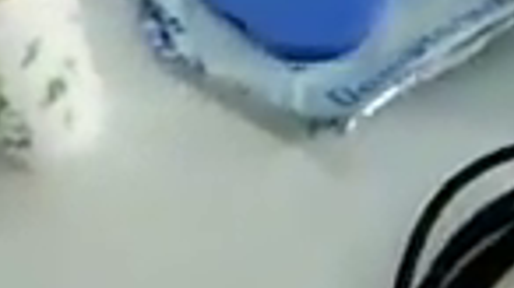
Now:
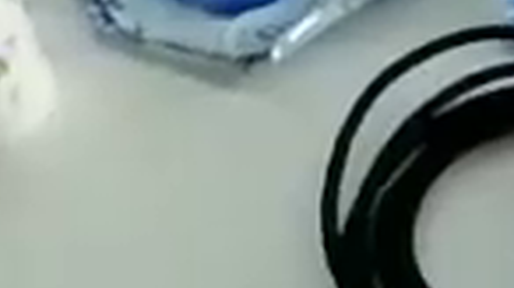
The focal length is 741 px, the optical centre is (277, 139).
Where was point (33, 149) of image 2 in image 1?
[83, 172]
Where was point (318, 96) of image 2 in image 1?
[380, 168]
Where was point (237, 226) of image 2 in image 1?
out of view
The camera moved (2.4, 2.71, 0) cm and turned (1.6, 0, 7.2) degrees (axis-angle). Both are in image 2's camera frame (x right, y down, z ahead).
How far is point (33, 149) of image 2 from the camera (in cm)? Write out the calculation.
Same point in image 1: (83, 172)
Lens distortion: too large to triangulate
Depth ≈ 29.2 cm
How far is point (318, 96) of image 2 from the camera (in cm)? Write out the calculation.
Same point in image 1: (380, 168)
Lens distortion: small
Without the rotation = (380, 168) rotated by (-1.6, 0, -7.2) degrees = (384, 176)
Parallax in y = 176 - 96 = 80 px
Pixels from centre = 176 - 139 = 37 px
Depth = (focal length * move down - pixels from centre * move ahead) / parallax = (741 * 2.71 - 37 * 0) / 80 = (2008.11 - 0) / 80 = 2008.11 / 80 = 25.1 cm
